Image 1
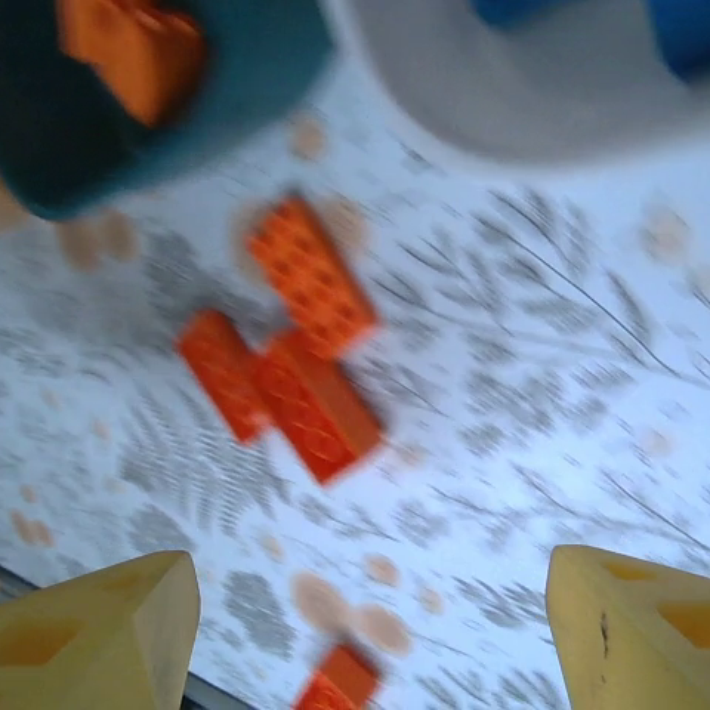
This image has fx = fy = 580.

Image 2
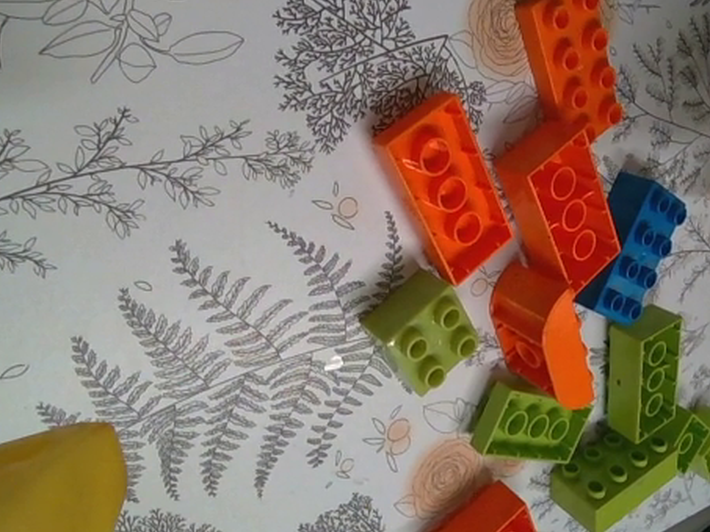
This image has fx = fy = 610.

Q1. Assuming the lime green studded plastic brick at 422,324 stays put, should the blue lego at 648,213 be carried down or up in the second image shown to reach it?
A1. down

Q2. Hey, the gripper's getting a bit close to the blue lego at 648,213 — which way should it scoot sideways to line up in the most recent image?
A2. right

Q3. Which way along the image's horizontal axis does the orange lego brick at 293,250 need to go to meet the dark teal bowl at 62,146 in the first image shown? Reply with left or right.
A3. left

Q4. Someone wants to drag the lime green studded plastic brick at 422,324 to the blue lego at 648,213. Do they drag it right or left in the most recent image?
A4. right

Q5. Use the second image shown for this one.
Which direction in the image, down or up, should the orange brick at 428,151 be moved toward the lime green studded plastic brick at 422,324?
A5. down

